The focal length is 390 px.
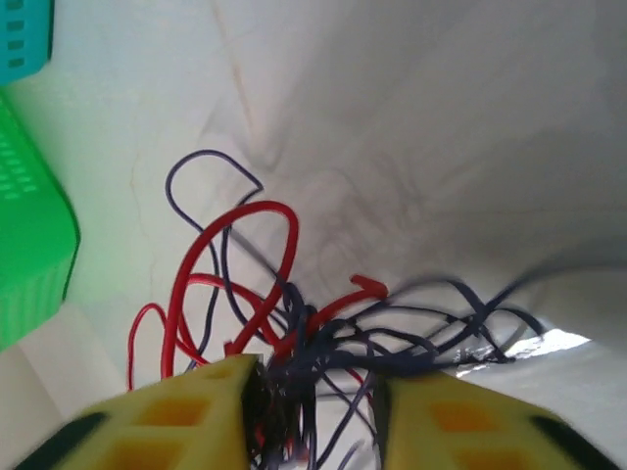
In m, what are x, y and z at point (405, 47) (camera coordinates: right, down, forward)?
(0.022, -0.045, 0.091)

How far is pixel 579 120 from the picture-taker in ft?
0.25

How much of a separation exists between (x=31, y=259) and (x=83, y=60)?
0.457ft

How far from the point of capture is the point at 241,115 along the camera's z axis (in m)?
0.13

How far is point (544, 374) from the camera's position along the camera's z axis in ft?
0.33

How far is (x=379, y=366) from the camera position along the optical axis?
3.22 inches

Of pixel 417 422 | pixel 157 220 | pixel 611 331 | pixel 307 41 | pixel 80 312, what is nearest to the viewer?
pixel 417 422

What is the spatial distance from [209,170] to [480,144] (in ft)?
0.35

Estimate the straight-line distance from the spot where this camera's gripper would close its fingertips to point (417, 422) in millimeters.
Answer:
36

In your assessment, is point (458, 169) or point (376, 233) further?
point (376, 233)

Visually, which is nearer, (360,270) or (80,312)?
(360,270)

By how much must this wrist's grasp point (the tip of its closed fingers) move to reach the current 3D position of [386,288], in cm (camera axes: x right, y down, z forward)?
(2.2, -1.7, 2.7)

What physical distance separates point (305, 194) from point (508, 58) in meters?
0.07

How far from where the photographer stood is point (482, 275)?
0.327 feet

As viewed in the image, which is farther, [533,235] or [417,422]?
[533,235]

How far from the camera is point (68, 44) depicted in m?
0.19

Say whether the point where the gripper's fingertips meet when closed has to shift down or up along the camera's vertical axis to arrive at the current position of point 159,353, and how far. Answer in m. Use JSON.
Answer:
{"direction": "down", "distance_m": 0.050}

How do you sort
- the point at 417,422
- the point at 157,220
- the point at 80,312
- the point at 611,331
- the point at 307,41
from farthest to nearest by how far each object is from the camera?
the point at 80,312 → the point at 157,220 → the point at 307,41 → the point at 611,331 → the point at 417,422

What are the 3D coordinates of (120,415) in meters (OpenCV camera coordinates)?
(-0.032, 0.030, 0.063)

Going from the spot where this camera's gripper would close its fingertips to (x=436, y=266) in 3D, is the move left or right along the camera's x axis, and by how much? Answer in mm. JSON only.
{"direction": "right", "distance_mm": 34}

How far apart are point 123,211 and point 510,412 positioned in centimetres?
21.6

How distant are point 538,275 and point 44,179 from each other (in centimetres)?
29.9

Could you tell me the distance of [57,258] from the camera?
0.880 feet

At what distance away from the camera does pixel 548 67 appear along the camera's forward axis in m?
0.07

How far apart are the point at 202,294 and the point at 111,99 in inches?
4.14

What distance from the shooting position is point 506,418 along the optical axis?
0.06 meters

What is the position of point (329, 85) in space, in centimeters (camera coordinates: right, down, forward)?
(0.5, -4.2, 10.8)
